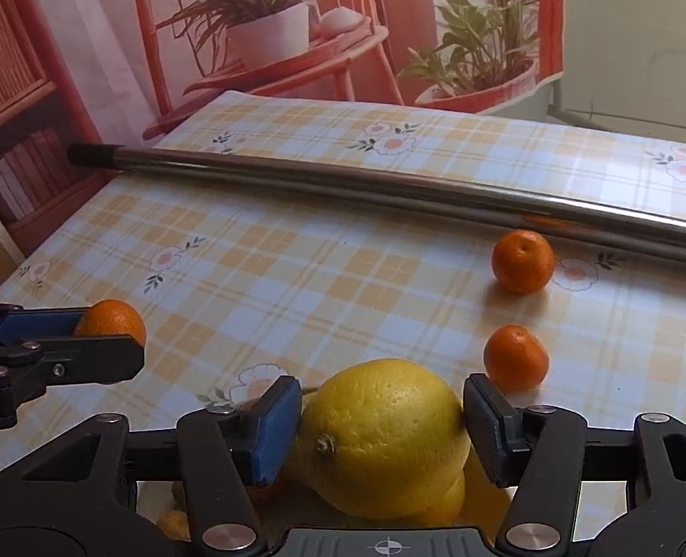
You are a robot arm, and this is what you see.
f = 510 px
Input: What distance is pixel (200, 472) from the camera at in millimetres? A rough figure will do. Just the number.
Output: 76
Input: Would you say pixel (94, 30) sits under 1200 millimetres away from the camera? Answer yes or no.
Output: yes
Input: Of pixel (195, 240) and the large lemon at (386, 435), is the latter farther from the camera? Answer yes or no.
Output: no
